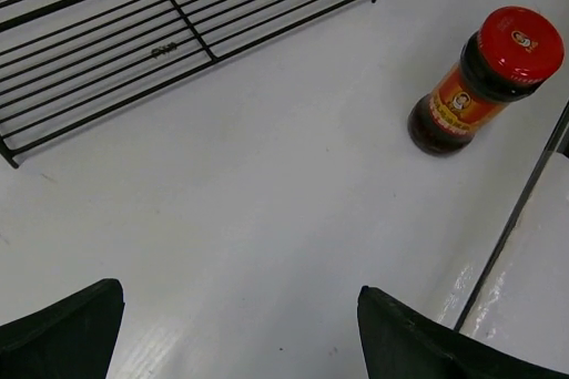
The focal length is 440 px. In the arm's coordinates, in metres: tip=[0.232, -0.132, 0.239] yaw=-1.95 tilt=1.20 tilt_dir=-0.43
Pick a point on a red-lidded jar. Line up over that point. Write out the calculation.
Red-lidded jar: pixel (507, 59)
Where the gripper would land: (219, 347)
Gap right in the image: about 0.205 m
Gap up in the image: about 0.201 m
Image right, in the arm's axes = (cos(yaw), sin(yaw)) = (cos(-1.95), sin(-1.95)) = (-0.370, -0.929)
Image up, in the arm's axes = (-sin(yaw), cos(yaw)) = (0.929, -0.370)
Move = gap right * image right + gap up * image up = 0.205 * (-0.370, -0.929) + 0.201 * (0.929, -0.370) = (0.111, -0.265) m
Target = tip + move = (0.232, -0.132) + (0.111, -0.265) = (0.343, -0.397) m
Distance to move = sqrt(0.111^2 + (-0.265)^2) = 0.287 m
Lined up before moving (within 0.02 m)? 0.287 >= 0.02, so no
